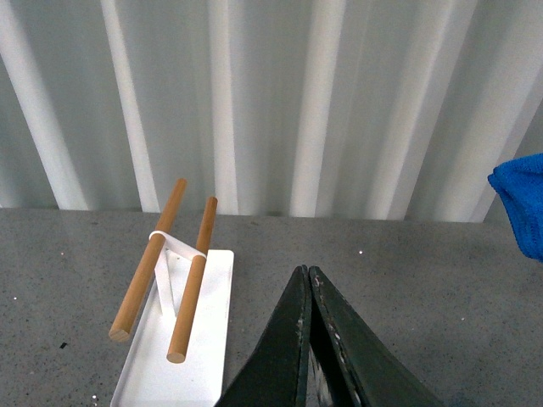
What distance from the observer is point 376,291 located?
48.7 centimetres

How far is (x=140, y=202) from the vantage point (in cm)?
64.6

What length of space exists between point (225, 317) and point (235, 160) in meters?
0.265

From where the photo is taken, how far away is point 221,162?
1.941ft

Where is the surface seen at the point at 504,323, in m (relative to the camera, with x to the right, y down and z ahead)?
(0.312, 0.154, 0.449)

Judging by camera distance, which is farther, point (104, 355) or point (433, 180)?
point (433, 180)

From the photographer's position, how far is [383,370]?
0.061 m

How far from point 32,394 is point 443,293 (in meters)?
0.517

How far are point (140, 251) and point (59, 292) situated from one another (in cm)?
12.3

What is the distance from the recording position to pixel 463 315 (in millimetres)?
458

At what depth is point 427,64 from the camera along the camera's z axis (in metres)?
0.492

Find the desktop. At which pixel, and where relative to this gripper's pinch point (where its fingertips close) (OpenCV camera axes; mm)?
[441, 281], offset (251, 90, 412)

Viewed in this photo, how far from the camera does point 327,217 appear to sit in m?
0.660

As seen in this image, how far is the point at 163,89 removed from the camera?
1.726 feet

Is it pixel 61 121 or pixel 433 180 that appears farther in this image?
pixel 433 180

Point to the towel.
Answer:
(522,204)

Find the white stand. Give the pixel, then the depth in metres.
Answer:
[199,340], 0.396 metres

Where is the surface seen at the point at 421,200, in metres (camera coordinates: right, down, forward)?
(0.296, -0.016, 0.665)

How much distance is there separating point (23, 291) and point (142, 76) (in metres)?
0.340

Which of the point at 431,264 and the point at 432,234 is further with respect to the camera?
the point at 432,234
